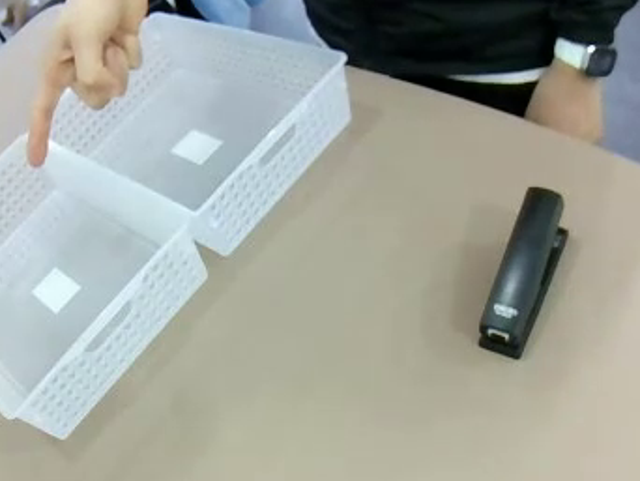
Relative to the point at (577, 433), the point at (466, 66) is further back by 31 centimeters.
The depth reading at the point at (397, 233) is 57 centimeters.
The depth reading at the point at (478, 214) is 56 centimeters.
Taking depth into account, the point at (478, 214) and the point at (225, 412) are 26 centimeters apart.
